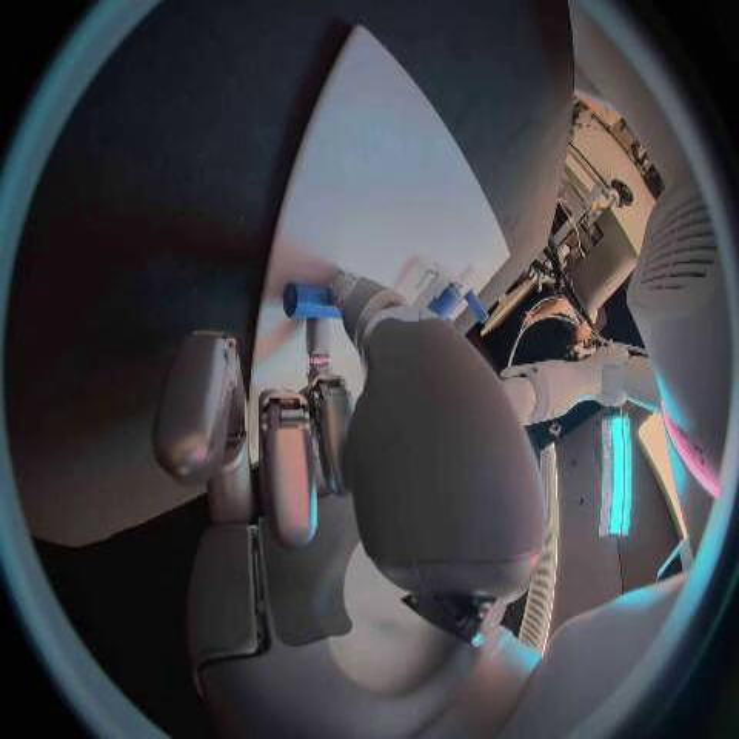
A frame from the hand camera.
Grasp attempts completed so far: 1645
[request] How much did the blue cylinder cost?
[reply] I can't tell its price from the photo.
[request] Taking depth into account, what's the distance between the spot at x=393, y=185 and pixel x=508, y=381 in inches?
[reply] 17.1 inches.
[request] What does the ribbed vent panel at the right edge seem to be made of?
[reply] Molded plastic
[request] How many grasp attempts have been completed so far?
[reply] 1645 grasp attempts have been completed so far.
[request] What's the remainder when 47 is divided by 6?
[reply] The remainder is 5.
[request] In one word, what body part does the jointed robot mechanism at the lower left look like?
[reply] Hand
